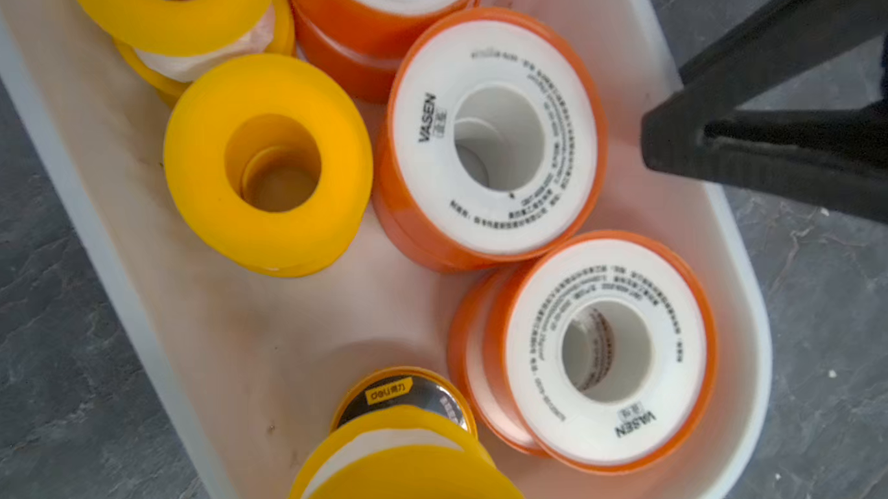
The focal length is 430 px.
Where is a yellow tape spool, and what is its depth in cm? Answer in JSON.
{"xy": [265, 142], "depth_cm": 14.1}
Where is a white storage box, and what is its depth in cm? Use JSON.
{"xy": [252, 347], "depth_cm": 15.9}
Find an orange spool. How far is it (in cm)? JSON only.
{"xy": [572, 123], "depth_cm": 13.9}
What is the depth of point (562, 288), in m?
0.137
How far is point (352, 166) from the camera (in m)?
0.131
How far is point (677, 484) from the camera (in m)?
0.134
